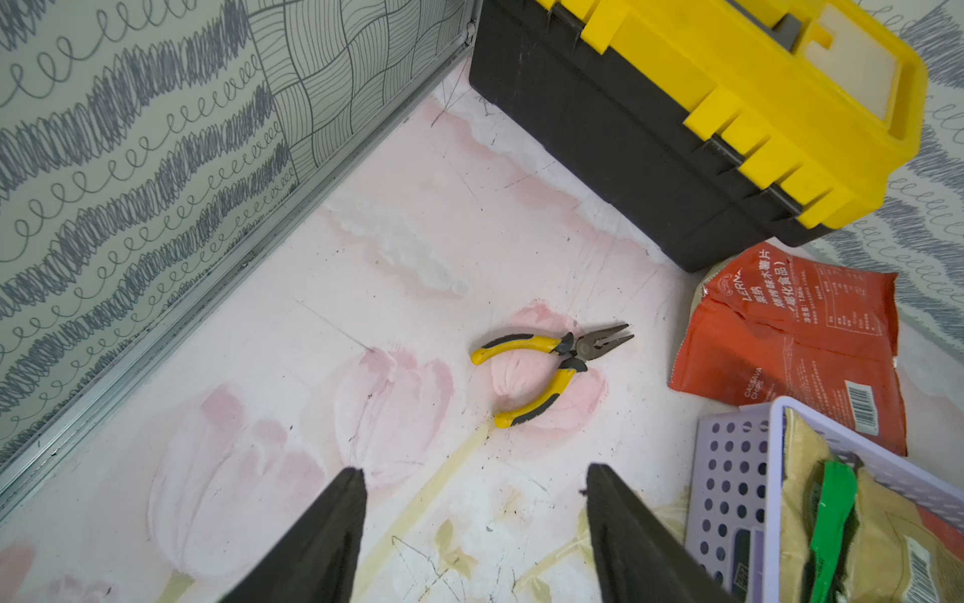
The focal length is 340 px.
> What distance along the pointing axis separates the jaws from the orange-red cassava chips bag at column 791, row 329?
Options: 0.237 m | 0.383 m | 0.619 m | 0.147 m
0.237 m
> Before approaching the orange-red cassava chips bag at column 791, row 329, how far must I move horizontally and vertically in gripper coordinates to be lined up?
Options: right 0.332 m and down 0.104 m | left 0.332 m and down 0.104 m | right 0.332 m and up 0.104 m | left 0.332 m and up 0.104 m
right 0.332 m and down 0.104 m
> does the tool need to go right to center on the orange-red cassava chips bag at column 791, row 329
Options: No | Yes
Yes
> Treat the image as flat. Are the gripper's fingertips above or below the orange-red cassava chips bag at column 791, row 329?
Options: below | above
below
